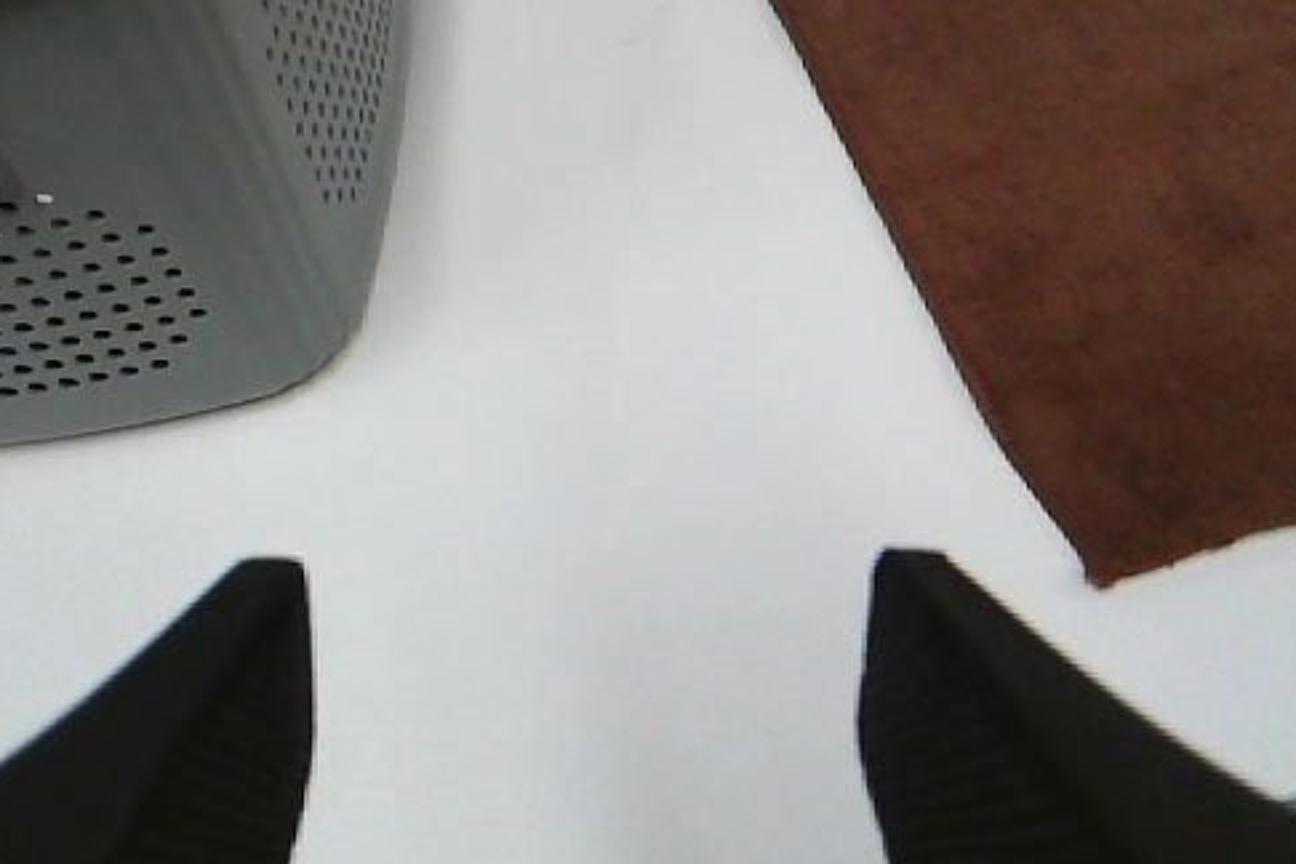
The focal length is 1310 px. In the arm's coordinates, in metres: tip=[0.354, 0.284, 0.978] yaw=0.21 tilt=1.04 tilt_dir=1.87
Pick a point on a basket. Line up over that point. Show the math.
Basket: pixel (84, 172)
Where the gripper would land: below the image
Error right in the image ≈ -0.152 m
Error up in the image ≈ 0.201 m
Image right, in the arm's axes = (cos(yaw), sin(yaw)) = (cos(0.21), sin(0.21)) = (0.978, 0.208)
Image up, in the arm's axes = (-sin(yaw), cos(yaw)) = (-0.208, 0.978)
Move = error right * image right + error up * image up = -0.152 * (0.978, 0.208) + 0.201 * (-0.208, 0.978) = (-0.190, 0.165) m
New position = tip + move = (0.354, 0.284) + (-0.190, 0.165) = (0.164, 0.449) m
Length of the move = sqrt((-0.190)^2 + 0.165^2) = 0.252 m
Already lined up (within 0.02 m)? 0.252 >= 0.02, so no
